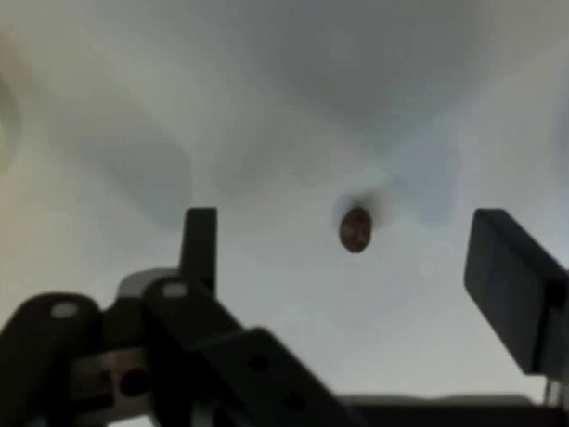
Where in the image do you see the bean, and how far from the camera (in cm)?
(356, 229), 17.8 cm

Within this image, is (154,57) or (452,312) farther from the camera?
(452,312)

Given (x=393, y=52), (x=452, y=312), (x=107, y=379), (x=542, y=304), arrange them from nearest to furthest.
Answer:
(x=107, y=379)
(x=542, y=304)
(x=393, y=52)
(x=452, y=312)

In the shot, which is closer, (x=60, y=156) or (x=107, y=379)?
(x=107, y=379)

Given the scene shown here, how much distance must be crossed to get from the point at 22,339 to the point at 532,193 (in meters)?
0.13

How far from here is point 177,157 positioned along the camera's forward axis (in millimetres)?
167

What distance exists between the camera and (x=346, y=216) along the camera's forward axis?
17.9 cm

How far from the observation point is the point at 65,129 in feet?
0.53

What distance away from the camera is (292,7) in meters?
0.15

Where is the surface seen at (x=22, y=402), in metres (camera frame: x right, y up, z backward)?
(-0.036, -0.026, -0.092)

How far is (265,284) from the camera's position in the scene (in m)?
0.18

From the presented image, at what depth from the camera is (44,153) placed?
16.2 cm

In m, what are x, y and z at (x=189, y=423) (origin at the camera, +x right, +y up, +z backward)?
(-0.015, -0.032, -0.104)

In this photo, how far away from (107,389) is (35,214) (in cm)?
7.0

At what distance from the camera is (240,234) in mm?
178

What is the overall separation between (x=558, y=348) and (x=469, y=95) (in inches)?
2.52

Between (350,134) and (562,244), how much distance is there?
0.07 metres

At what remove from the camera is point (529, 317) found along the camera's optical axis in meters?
0.14
